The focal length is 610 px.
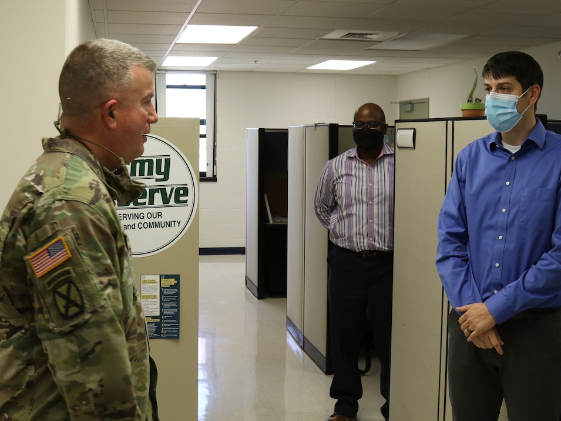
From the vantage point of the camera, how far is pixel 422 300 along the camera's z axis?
2.72 meters

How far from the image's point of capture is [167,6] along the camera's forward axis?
4.82 meters

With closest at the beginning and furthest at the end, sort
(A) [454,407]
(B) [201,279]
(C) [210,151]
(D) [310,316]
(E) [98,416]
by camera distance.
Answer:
(E) [98,416]
(A) [454,407]
(D) [310,316]
(B) [201,279]
(C) [210,151]

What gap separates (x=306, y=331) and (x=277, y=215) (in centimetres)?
248

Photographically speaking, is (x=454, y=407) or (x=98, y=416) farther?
(x=454, y=407)

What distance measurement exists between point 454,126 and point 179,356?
58.5 inches

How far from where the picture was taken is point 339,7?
4920mm

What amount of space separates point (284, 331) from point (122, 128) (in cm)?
408

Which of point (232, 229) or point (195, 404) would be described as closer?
point (195, 404)

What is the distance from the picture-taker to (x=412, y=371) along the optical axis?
2814mm

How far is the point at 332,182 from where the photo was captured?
11.4 ft

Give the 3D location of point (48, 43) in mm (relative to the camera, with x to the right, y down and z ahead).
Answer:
(-846, -609, 2226)

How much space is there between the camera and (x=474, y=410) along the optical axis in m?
2.07

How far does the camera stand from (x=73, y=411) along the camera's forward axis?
111 cm

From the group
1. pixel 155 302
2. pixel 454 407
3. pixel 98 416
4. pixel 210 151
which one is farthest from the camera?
pixel 210 151

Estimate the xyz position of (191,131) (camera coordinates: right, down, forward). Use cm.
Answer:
(-36, -32, 249)

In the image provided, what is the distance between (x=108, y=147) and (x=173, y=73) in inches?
315

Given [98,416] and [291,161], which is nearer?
[98,416]

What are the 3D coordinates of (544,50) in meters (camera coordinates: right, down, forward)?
(2.88, -1.74, 6.62)

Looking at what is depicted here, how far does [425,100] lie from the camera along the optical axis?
8962 mm

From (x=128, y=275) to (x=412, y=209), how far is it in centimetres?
181

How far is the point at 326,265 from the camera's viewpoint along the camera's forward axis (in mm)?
4046

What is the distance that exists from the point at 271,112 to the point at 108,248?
817 cm
